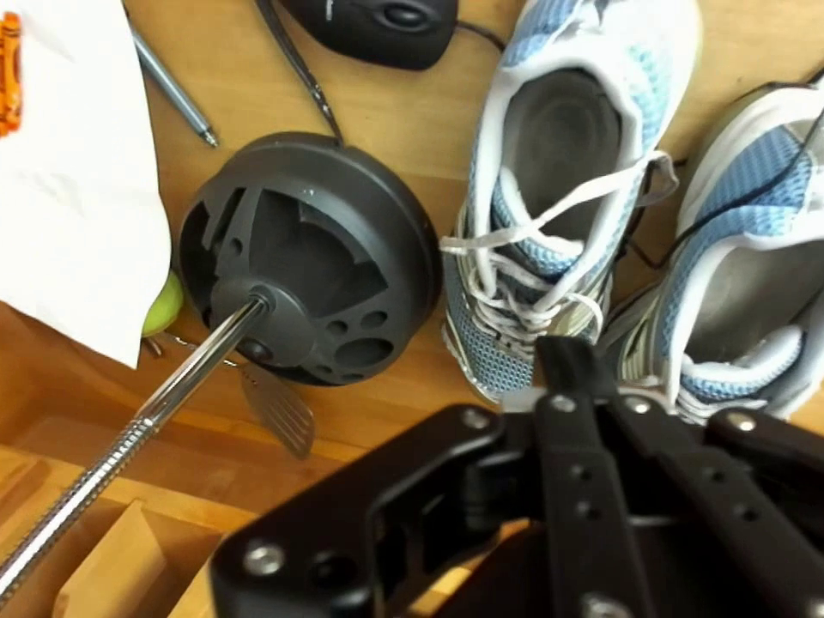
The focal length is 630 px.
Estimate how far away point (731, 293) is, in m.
0.329
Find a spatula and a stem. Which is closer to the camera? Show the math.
Spatula: at (280, 412), depth ≈ 55.5 cm
Stem: at (142, 429), depth ≈ 28.4 cm
Comparison: 28.4 < 55.5
Closer to the camera: stem
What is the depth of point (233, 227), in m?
0.359
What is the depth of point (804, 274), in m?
0.291
